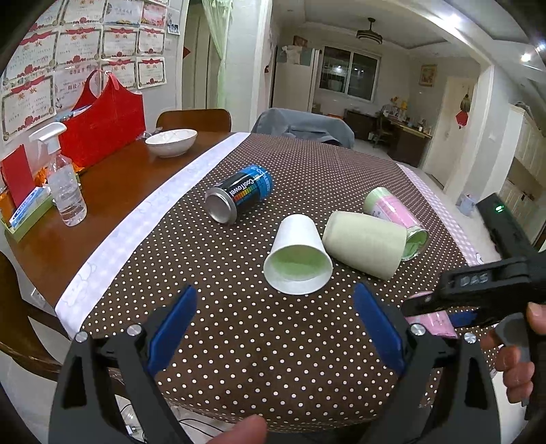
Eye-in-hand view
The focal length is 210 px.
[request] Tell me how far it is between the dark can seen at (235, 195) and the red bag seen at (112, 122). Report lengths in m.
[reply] 0.721 m
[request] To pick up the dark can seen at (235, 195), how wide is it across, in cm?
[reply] 5.9 cm
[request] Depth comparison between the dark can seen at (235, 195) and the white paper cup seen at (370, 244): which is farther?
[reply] the dark can
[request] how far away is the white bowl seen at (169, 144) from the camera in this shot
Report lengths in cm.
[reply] 50.1 cm
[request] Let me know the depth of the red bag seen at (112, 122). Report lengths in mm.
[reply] 550 mm
